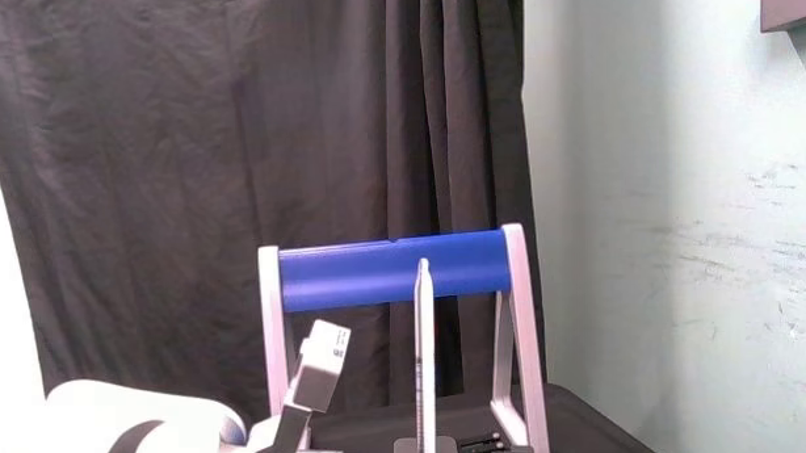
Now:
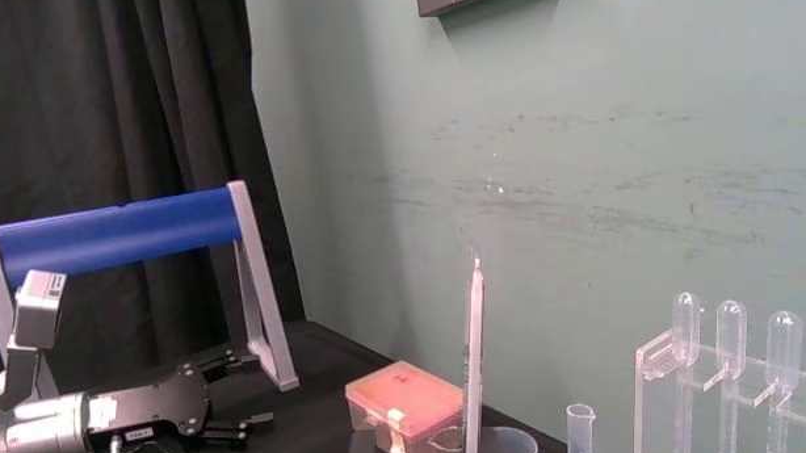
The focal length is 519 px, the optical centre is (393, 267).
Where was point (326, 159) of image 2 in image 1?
[589, 199]
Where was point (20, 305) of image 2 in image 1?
[305, 361]
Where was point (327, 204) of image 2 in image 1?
[582, 248]
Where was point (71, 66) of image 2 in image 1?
[353, 97]
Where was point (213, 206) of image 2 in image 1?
[484, 251]
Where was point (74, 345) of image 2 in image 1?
hidden
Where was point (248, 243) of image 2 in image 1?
[518, 297]
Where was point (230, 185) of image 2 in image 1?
[505, 229]
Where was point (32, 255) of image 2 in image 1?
[307, 282]
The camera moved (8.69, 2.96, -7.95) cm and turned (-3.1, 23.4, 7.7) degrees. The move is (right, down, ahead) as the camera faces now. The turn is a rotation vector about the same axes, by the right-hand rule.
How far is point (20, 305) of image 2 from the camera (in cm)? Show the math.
In image 1: (305, 361)
Lens distortion: small
Corrected for the turn = (305, 361) rotated by (3.1, -23.4, -7.7) degrees = (74, 374)
Parallax in y = 374 - 305 = 69 px
Pixels from centre = 374 - 267 = 107 px
Depth = (focal length * move down - pixels from centre * move ahead) / parallax = (519 * 2.96 - 107 * (-7.95)) / 69 = (1536.24 - (-850.65)) / 69 = 2386.89 / 69 = 34.6 cm
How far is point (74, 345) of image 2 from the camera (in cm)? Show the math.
In image 1: hidden, so can't triangulate
Depth by eye ≈ 114.6 cm
